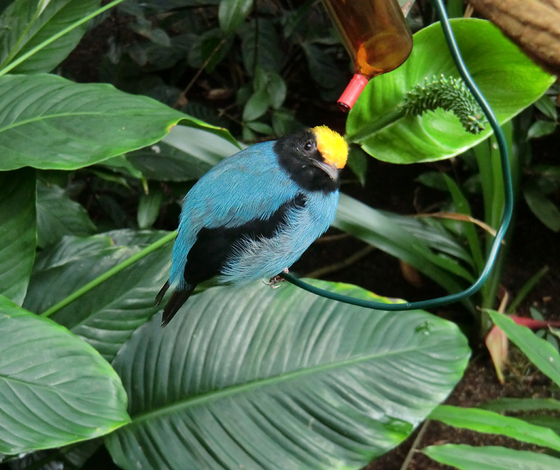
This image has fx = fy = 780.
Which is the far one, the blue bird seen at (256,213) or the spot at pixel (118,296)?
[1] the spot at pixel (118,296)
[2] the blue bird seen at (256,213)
1
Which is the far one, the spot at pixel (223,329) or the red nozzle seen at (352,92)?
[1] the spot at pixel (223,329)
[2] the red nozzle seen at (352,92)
1
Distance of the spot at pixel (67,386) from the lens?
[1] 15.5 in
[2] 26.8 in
1
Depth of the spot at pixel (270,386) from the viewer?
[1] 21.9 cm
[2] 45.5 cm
2
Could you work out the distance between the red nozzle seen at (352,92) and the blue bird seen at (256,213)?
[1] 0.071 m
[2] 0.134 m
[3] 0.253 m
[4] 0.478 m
1
